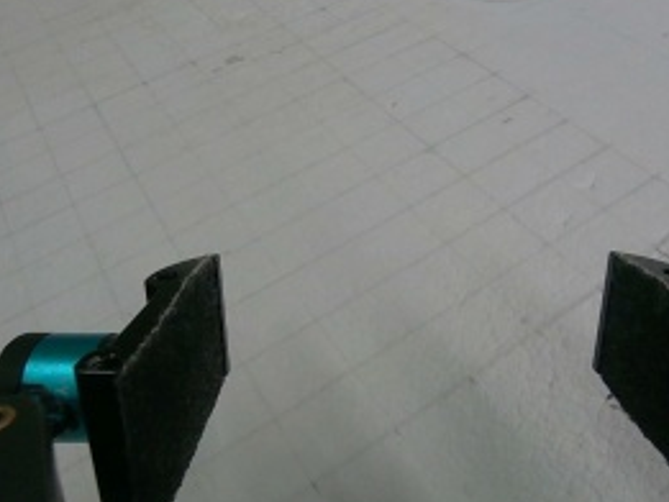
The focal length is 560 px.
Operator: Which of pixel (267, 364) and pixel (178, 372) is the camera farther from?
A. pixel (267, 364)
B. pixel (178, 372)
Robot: A
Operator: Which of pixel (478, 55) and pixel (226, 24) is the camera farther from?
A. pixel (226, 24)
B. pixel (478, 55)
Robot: A
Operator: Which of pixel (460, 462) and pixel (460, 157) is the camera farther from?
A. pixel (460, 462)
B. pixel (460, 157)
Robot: B
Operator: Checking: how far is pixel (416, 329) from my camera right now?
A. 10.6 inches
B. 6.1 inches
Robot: B
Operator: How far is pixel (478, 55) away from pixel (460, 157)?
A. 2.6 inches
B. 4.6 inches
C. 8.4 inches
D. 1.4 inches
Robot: A
